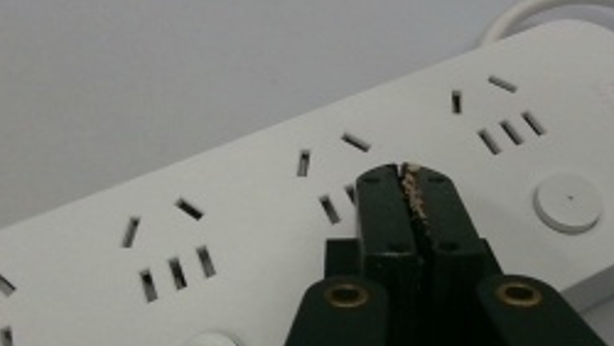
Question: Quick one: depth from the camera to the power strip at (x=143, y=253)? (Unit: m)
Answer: ~0.118m

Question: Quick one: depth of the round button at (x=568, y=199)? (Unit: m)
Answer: ~0.113m

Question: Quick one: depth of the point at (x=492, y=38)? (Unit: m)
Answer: ~0.184m

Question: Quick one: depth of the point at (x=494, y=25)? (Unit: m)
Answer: ~0.185m

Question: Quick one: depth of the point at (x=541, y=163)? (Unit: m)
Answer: ~0.121m

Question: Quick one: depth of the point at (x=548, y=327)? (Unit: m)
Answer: ~0.062m

